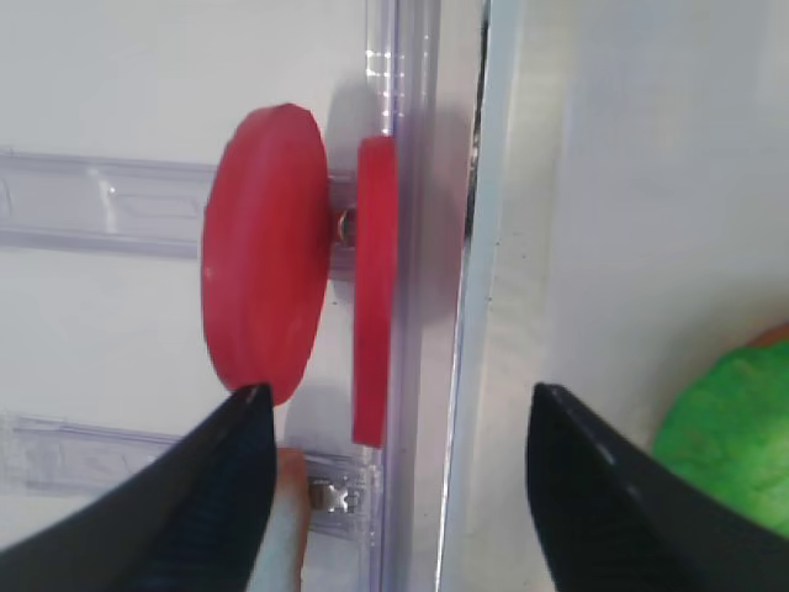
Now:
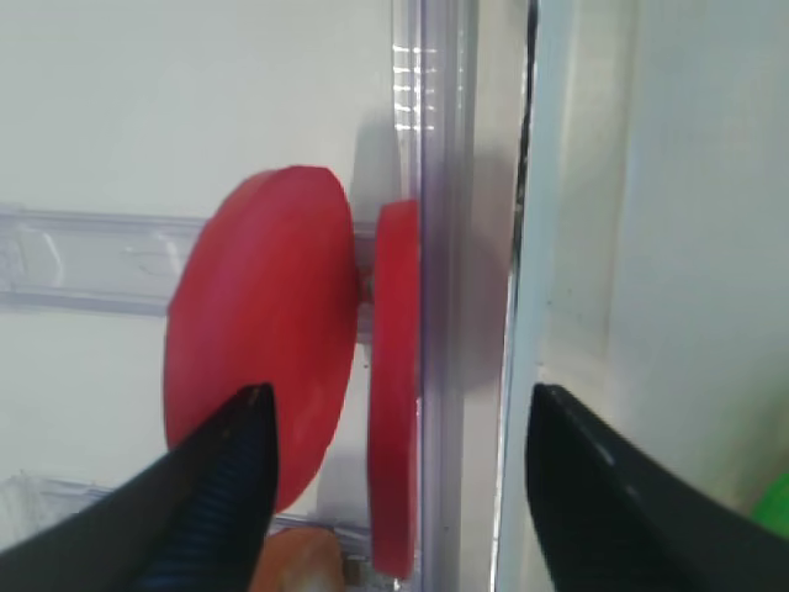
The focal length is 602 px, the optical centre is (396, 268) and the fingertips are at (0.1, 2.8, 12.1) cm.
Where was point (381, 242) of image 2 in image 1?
[362, 173]
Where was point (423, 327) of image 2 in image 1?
[397, 257]
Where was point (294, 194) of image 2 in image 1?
[288, 131]
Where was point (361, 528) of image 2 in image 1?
[324, 454]
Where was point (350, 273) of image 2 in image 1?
[325, 213]
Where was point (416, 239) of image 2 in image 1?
[393, 172]
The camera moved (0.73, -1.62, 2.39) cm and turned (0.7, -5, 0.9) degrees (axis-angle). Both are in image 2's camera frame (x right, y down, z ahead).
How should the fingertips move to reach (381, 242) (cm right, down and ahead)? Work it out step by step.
Same point in image 1: (362, 173)
Lens distortion: small
With the camera's turn undone = (362, 173) rotated by (-0.7, 5, -0.9) degrees = (413, 181)
Shift in y = 181 − 242 = -61 px
Pixels from centre = 181 − 268 = -87 px
Depth = (focal length × move down − pixels from centre × move ahead) / shift = (602 × (-1.62) − (-87) × 2.39) / (-61) = (-975.24 − (-207.93)) / (-61) = -767.31 / (-61) = 12.6 cm
Right of the camera = (x − centre x) × depth / focal length = (381 − 396) × 12.6 / 602 = -0.3 cm
Down from the camera = (y − centre y) × depth / focal length = (242 − 268) × 12.6 / 602 = -0.5 cm
Offset = (right, down, depth) − fingertips = (-0.3, -0.5, 12.6) − (0.1, 2.8, 12.1) = (-0.4, -3.3, 0.5) cm
If I closed now, would that point be between the fingertips? no
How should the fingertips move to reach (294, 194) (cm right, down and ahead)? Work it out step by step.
Same point in image 1: (288, 131)
Lens distortion: small
With the camera's turn undone = (288, 131) rotated by (-0.7, 5, -0.9) degrees = (340, 142)
Shift in y = 142 − 194 = -52 px
Pixels from centre = 142 − 268 = -126 px
Depth = (focal length × move down − pixels from centre × move ahead) / shift = (602 × (-1.62) − (-126) × 2.39) / (-52) = (-975.24 − (-301.14)) / (-52) = -674.1 / (-52) = 13.0 cm
Right of the camera = (x − centre x) × depth / focal length = (294 − 396) × 13.0 / 602 = -2.2 cm
Down from the camera = (y − centre y) × depth / focal length = (194 − 268) × 13.0 / 602 = -1.6 cm
Offset = (right, down, depth) − fingertips = (-2.2, -1.6, 13.0) − (0.1, 2.8, 12.1) = (-2.3, -4.4, 0.9) cm
If I closed now, would that point be between the fingertips? no
